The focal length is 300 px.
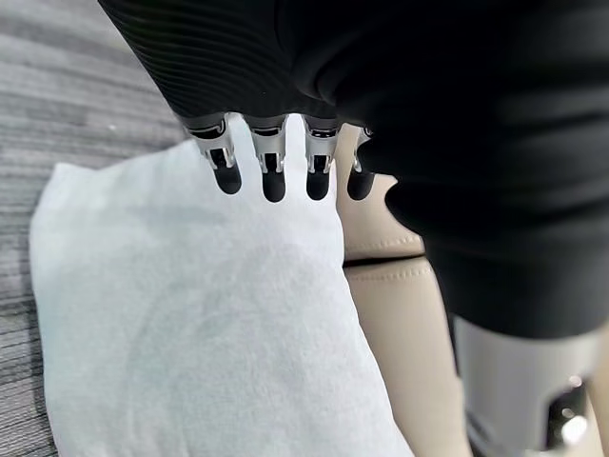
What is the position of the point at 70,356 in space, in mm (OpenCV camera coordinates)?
(-225, 104, 279)

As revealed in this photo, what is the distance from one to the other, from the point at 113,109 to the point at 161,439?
0.483 m

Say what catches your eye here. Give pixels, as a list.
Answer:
- white cushion [190,323]
- sofa [400,287]

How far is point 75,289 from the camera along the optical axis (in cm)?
30.0

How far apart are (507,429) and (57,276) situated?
0.393 metres

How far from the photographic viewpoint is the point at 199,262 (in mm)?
285

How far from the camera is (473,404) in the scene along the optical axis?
7.2 cm

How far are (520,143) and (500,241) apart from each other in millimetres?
17

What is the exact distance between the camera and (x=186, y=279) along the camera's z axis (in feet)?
0.929

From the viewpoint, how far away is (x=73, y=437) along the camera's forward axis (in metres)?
0.260

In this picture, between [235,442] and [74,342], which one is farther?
[74,342]

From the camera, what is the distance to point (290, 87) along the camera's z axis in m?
0.088

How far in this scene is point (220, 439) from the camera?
0.801 ft

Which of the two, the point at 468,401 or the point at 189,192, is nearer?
the point at 468,401

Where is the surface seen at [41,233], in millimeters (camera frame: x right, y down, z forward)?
(-302, -14, 335)

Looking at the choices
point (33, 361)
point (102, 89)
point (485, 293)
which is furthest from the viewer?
point (102, 89)

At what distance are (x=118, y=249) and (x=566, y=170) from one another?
1.144ft

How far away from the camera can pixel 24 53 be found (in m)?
0.413
